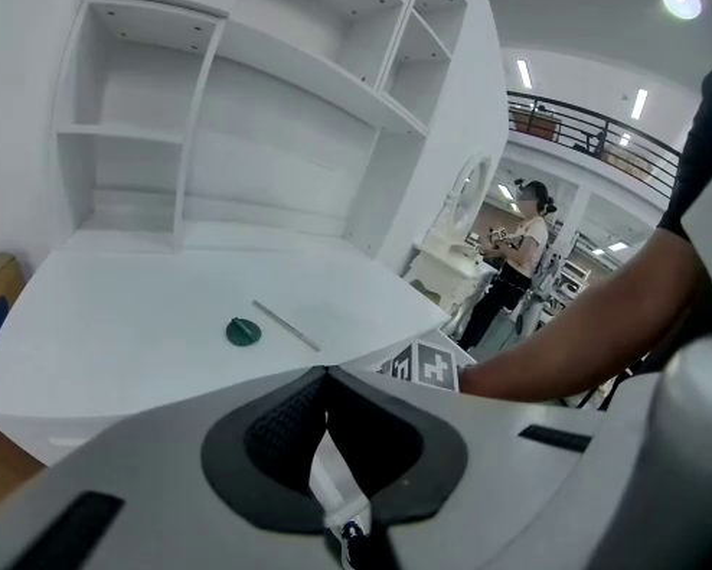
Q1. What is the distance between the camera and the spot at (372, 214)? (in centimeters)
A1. Depth: 88.4 cm.

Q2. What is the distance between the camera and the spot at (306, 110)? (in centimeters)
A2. Depth: 58.2 cm.

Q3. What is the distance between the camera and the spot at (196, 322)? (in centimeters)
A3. Depth: 28.6 cm.

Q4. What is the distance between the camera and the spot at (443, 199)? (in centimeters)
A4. Depth: 147.1 cm.

